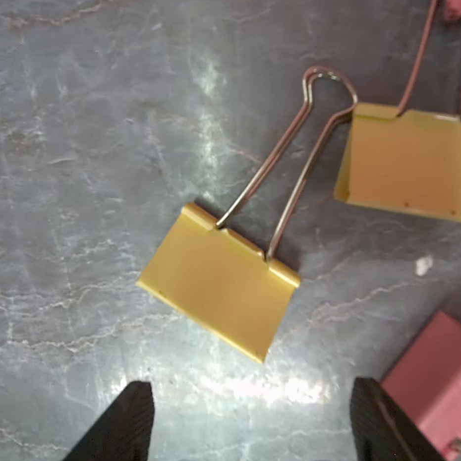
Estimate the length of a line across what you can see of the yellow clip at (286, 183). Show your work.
Physical size ≈ 9.8 cm
Edges: (198, 323), (351, 83)
Size in the image = √((351 - 198)² + (323 - 83)²) = 285 px
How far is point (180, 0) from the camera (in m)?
0.121
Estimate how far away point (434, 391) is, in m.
0.117
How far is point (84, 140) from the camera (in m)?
0.133
